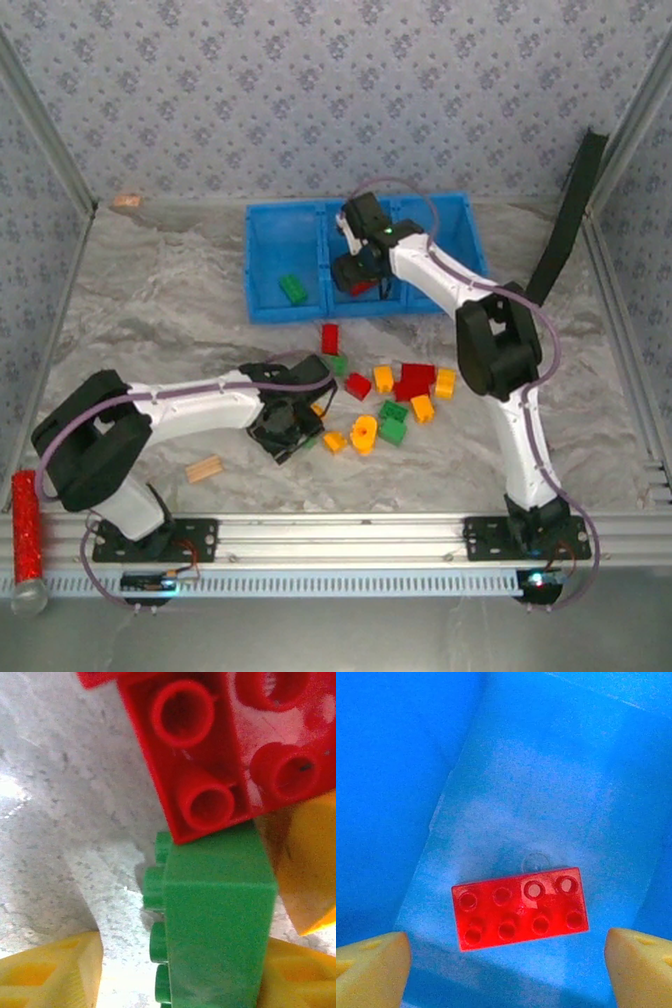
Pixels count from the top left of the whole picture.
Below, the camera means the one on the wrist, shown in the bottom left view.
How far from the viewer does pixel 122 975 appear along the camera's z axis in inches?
4.01

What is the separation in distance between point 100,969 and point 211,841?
57 millimetres

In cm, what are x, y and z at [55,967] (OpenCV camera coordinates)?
(-2.8, 3.2, 6.7)

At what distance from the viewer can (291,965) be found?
70 millimetres

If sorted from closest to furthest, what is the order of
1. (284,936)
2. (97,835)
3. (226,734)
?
(226,734) < (97,835) < (284,936)

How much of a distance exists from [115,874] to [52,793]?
2.9cm

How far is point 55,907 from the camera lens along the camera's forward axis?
0.08 meters

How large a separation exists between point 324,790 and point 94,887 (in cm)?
6.3

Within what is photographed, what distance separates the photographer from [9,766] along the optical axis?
61mm

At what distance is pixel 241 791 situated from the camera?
0.05m

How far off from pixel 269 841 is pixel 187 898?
0.04 m

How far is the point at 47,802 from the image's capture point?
0.07 m

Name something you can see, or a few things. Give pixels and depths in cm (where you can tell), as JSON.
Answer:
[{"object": "yellow-orange brick", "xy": [324, 862]}, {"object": "larger red brick", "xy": [233, 749], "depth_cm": 4.9}]

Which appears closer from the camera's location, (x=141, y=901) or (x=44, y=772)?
(x=44, y=772)

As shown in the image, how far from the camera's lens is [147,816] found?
7.3 centimetres

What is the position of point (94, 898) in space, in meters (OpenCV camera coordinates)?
(-0.022, 0.018, 0.083)

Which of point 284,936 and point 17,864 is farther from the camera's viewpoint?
point 284,936

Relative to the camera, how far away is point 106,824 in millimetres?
72
